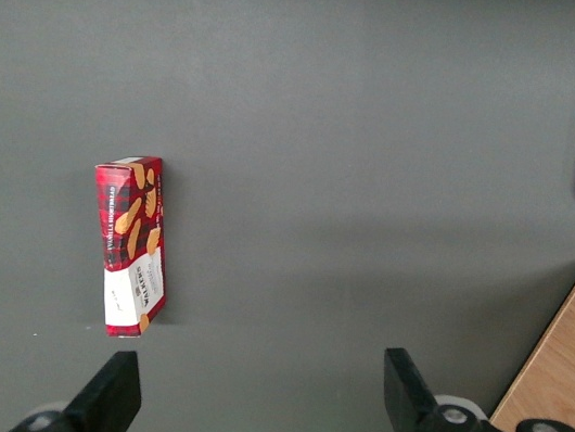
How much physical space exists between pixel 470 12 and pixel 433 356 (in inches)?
18.09

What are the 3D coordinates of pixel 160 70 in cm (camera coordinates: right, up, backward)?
(-15.4, 17.7, -51.0)

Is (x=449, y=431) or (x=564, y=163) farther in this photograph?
(x=564, y=163)

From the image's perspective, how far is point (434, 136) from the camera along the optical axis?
0.531 meters

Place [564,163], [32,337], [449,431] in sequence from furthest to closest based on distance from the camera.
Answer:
1. [32,337]
2. [564,163]
3. [449,431]

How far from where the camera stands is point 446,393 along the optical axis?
66.2cm

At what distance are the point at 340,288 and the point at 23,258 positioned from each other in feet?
1.401

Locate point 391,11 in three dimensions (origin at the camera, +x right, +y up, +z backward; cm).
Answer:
(12.3, 24.2, -49.6)

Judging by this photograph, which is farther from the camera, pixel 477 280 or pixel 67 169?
pixel 477 280

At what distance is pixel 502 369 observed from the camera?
0.610 meters

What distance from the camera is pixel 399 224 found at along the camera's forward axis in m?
0.558

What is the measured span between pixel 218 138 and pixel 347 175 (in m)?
0.170

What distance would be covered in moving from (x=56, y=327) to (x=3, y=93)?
0.313 meters

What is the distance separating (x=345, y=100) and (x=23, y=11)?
39.5 centimetres

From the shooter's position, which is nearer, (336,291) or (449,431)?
(449,431)

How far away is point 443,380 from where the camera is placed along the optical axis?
0.633 m

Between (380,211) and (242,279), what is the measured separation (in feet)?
0.677

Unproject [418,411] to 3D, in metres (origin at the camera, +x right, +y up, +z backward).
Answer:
(0.032, -0.048, -0.103)

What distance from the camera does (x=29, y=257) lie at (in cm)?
55.8

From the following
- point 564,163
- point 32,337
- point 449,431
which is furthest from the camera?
point 32,337

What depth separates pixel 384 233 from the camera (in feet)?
1.840

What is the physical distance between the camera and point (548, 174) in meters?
0.545

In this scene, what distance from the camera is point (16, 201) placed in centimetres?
54.2
